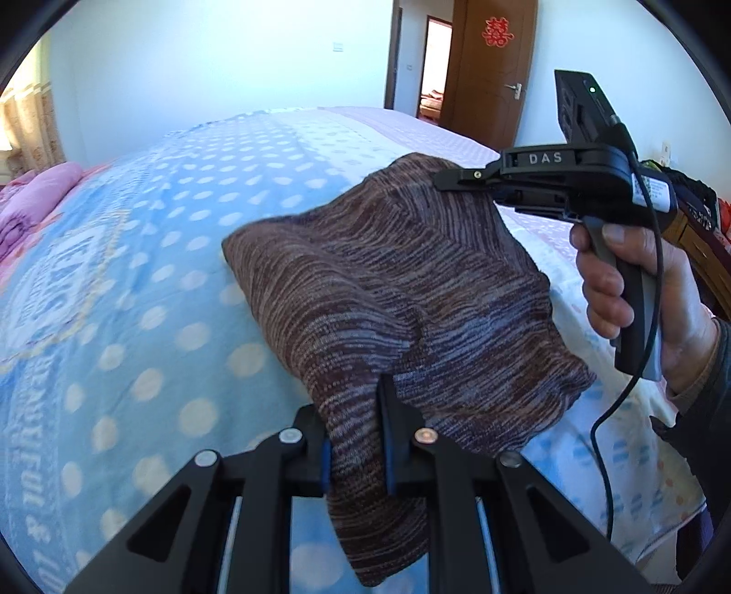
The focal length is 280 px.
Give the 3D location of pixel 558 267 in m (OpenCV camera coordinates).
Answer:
(0.264, -0.059, 0.293)

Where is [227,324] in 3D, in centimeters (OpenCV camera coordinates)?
(-10.2, 1.0, 20.3)

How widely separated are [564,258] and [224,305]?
1.364ft

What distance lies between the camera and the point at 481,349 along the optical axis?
15.7 centimetres

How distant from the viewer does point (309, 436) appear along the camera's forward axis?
0.083 meters

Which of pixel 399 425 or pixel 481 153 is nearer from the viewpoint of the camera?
pixel 399 425

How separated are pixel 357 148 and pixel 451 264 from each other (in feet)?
1.552

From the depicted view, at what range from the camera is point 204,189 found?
38.6 cm

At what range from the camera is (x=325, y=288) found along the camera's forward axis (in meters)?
0.126

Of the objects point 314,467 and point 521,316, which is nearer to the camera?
point 314,467

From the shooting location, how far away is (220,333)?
0.198 m

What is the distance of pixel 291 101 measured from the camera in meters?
1.588

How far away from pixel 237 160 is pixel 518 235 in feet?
1.749

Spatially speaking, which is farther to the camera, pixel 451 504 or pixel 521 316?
pixel 521 316

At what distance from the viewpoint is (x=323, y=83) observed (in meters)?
1.569

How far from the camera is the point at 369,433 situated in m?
0.095

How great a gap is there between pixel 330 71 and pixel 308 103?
1.031ft
